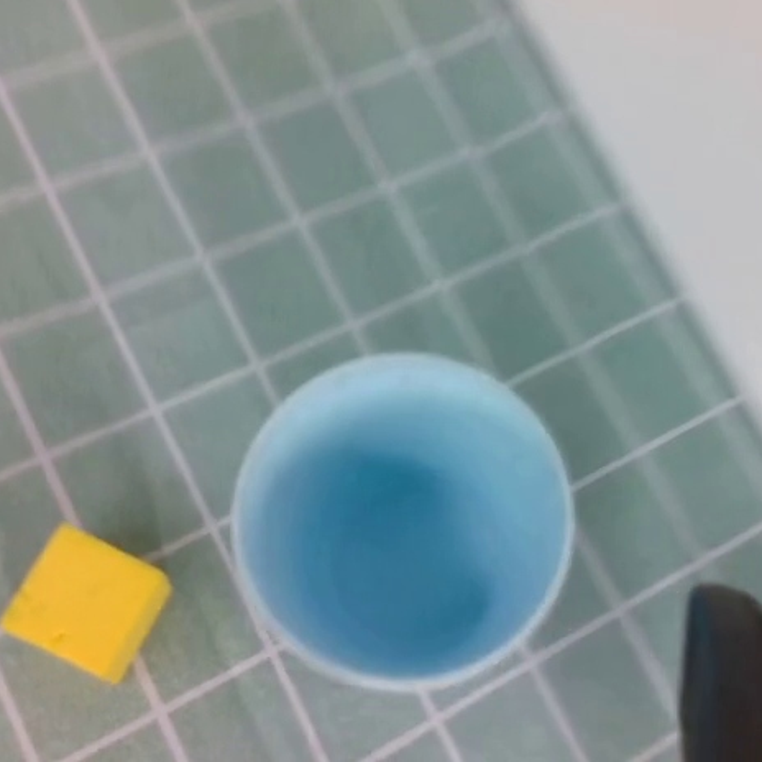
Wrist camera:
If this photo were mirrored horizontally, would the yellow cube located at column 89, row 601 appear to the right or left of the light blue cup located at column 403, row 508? Right.
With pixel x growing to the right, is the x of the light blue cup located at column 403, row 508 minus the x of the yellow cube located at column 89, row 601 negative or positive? Positive.
